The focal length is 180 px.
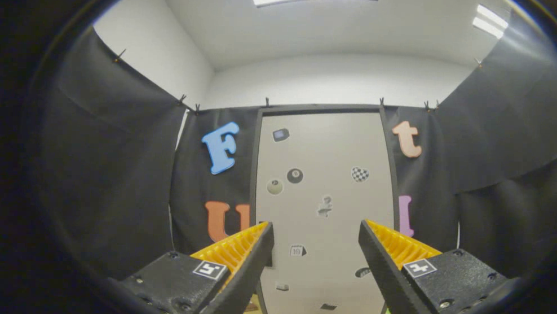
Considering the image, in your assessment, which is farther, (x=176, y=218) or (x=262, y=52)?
(x=262, y=52)

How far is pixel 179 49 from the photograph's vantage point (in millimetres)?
1502

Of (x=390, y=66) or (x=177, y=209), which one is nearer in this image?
(x=177, y=209)

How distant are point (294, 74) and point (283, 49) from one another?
50.1 cm

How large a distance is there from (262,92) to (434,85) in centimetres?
193.6

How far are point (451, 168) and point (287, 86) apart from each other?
1676mm

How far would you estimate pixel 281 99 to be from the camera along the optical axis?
1711 millimetres

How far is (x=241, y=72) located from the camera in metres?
2.081

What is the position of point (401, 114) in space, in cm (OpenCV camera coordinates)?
(81.3, -33.0, 101.0)

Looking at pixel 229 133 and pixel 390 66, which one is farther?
pixel 390 66

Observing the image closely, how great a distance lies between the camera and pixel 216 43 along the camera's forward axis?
180.6 centimetres

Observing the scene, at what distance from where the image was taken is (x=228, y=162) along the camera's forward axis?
1133 mm

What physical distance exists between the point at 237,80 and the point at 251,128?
1.238 m

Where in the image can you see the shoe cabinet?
(324, 216)

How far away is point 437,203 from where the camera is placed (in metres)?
0.769

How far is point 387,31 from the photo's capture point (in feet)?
4.384

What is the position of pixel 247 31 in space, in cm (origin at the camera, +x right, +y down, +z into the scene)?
(-44.2, -162.8, 163.5)

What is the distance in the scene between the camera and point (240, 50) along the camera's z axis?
1.947m
